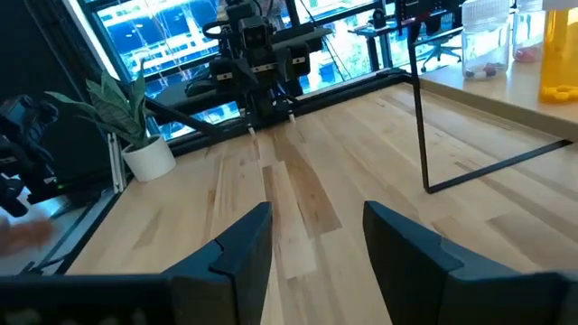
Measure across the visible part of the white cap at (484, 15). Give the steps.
Actual span: about 3.2 cm
Edges: (462, 15), (508, 15)
Span in pixels = 508 - 462 = 46 px
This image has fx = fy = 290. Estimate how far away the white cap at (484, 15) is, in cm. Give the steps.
Distance from the camera = focal length * actual span / span in pixels = 290 * 3.2 / 46 = 20.2 cm
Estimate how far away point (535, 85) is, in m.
0.208
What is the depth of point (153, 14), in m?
3.160
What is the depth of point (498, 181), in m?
0.340
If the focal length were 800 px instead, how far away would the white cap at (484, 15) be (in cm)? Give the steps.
Distance from the camera = focal length * actual span / span in pixels = 800 * 3.2 / 46 = 55.7 cm
